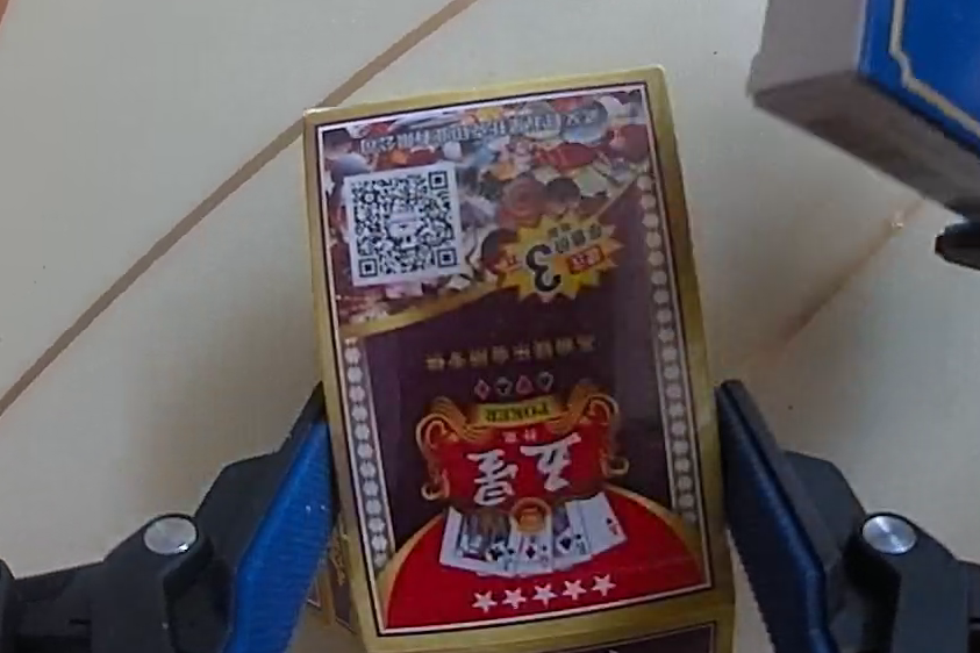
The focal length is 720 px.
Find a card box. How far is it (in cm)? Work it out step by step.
Location: (524, 382)
Edges: (330, 415), (701, 375)
Span in pixels = √((701 − 330)² + (415 − 375)²) = 373 px
True span ≈ 5.7 cm
Depth = focal length × true span / span in pixels = 720 × 5.7 / 373 = 11.0 cm
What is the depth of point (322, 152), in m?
0.110
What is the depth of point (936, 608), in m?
0.061
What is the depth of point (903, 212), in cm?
14.7
